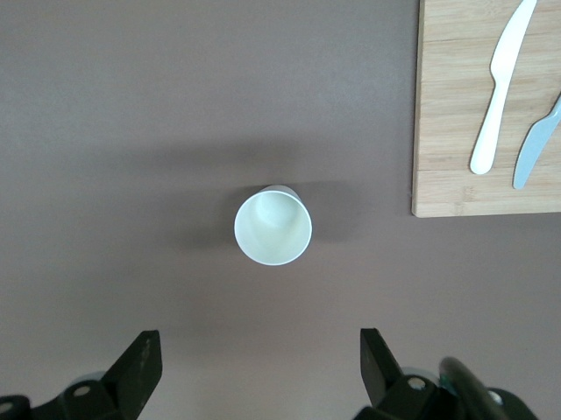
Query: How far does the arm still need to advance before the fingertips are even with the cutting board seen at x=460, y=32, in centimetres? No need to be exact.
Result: Roughly 20 centimetres
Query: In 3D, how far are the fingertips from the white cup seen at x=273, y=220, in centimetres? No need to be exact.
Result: Roughly 25 centimetres
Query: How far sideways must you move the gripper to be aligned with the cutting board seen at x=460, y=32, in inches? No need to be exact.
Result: 8 inches right
